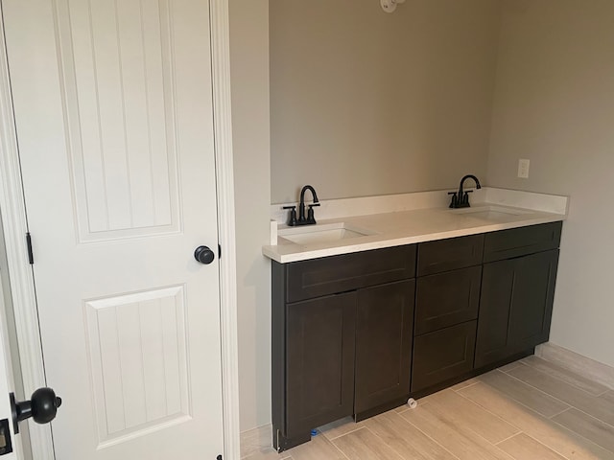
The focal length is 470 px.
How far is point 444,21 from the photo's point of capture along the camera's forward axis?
2.80m

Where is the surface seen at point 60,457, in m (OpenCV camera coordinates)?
(-0.87, 0.80, 1.65)

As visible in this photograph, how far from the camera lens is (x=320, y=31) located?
2.38 meters

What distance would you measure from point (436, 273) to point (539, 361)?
1.17m

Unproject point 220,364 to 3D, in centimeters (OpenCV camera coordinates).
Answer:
(-36, 56, 194)

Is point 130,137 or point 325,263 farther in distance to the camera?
point 325,263

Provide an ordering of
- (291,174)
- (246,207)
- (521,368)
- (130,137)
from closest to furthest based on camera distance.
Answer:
(130,137) < (246,207) < (291,174) < (521,368)

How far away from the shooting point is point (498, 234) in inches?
101

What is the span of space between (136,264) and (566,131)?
2479 millimetres

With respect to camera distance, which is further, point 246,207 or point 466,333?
point 466,333

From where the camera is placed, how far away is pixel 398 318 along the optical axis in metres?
2.29

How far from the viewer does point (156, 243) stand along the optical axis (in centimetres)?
170

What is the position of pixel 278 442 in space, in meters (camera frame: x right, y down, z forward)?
(-0.13, 0.96, 2.13)

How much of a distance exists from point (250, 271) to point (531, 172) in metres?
2.00

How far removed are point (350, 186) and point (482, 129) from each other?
112 cm

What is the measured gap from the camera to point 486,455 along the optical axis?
6.89ft

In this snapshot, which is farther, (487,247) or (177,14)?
(487,247)

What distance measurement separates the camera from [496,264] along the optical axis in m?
2.60

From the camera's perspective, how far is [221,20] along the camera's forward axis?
1.67 metres

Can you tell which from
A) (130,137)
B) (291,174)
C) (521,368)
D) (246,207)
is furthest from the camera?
(521,368)

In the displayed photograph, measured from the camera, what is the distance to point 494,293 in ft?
8.65

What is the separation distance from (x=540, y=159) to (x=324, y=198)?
141cm

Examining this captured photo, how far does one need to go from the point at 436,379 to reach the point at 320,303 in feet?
3.04
